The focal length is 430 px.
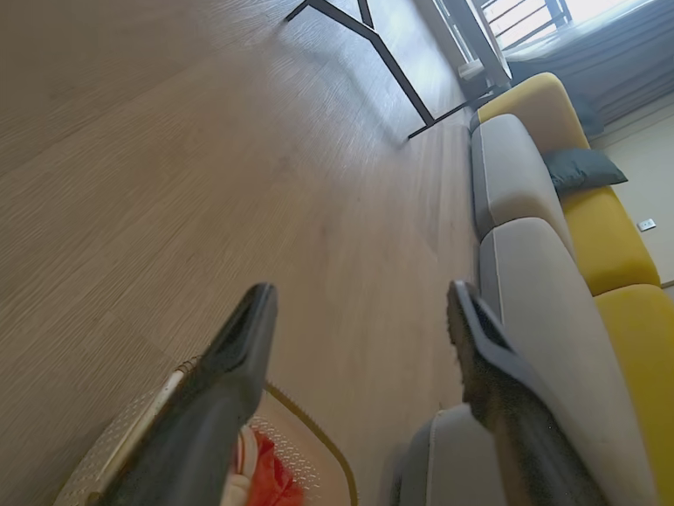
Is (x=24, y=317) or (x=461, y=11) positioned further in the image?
(x=461, y=11)

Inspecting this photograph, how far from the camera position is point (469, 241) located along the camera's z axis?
6.080ft

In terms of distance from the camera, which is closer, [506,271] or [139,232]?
[139,232]

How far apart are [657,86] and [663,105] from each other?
0.534 feet

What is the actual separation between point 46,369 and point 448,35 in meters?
3.411

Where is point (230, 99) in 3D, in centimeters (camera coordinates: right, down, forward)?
(-22.7, -33.1, 92.9)

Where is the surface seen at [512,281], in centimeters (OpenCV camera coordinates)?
(64.5, 10.6, 152.7)

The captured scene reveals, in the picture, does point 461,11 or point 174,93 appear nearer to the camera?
point 174,93

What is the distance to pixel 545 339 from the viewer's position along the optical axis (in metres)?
1.262

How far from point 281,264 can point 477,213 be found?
141.5cm

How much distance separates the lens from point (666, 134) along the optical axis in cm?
281.5

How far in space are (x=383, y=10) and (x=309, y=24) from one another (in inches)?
40.07

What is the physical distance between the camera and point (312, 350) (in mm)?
816

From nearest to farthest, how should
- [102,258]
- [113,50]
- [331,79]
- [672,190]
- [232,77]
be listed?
[102,258] → [113,50] → [232,77] → [331,79] → [672,190]

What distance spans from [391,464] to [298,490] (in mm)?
365

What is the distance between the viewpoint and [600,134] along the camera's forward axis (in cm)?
329.1

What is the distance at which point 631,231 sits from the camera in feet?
6.880

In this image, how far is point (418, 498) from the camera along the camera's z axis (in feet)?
2.384

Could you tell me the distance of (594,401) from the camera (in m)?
1.042

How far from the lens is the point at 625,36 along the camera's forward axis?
288.1 cm

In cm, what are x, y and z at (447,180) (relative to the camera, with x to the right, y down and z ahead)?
(51.4, -34.2, 195.8)

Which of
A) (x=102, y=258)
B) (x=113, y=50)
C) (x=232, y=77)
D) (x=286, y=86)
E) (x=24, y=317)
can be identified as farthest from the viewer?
(x=286, y=86)

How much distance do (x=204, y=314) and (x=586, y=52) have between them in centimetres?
354.7
